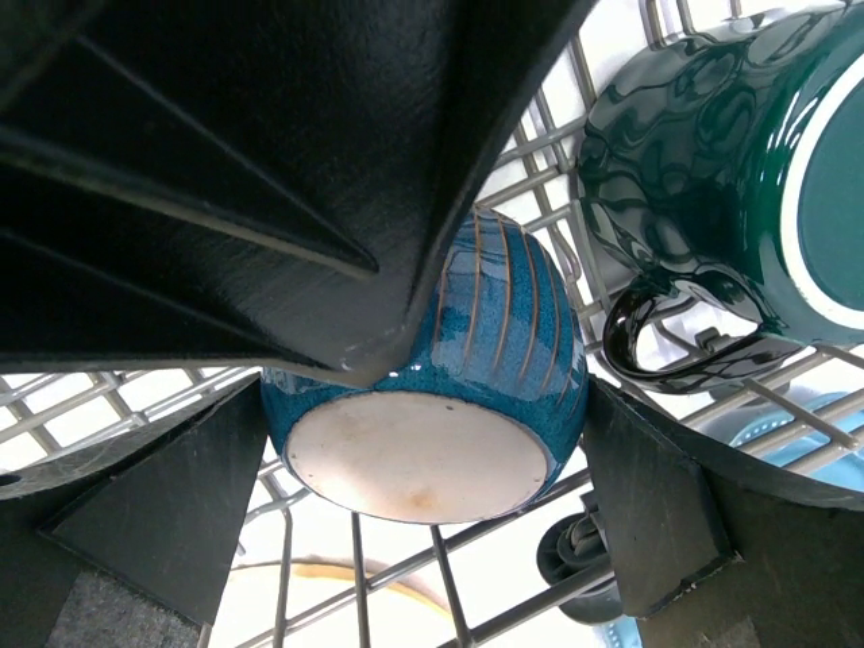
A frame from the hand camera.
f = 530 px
Could you tell me how far to the left or right the dark green mug at (721, 172) is from the fingers (millimeters)? No need to be exact.
Answer: right by 72
How far must I translate sideways so my jaws align with the blue ribbed mug at (469, 431) (millimeters)? No need to be exact.
Answer: right by 11
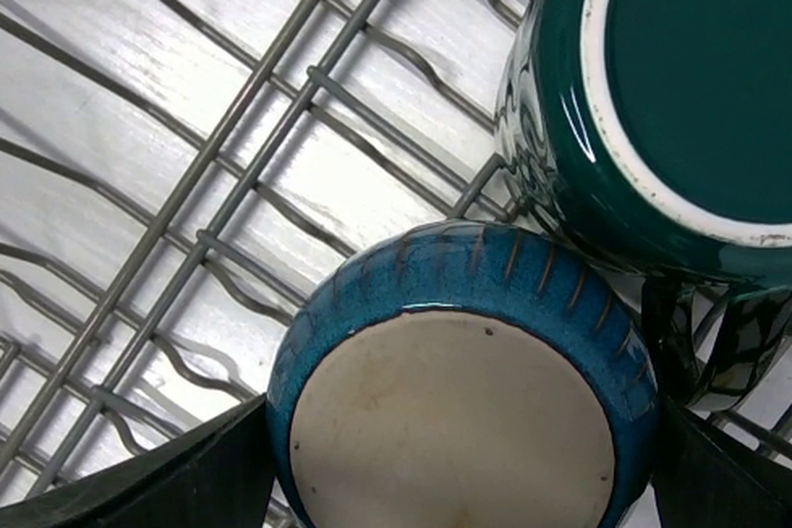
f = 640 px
Could you tell me how far to the left or right the dark green mug at (723, 119) is from the fingers (millimeters)? No need to be exact.
Answer: right by 45
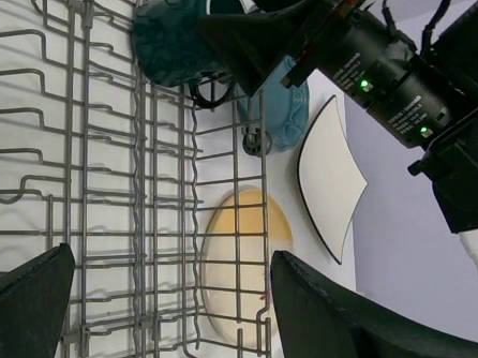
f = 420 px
Could you tell me how far to the left or right the dish rack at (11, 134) is from the fingers (millimeters)? No need to be exact.
Answer: left by 134
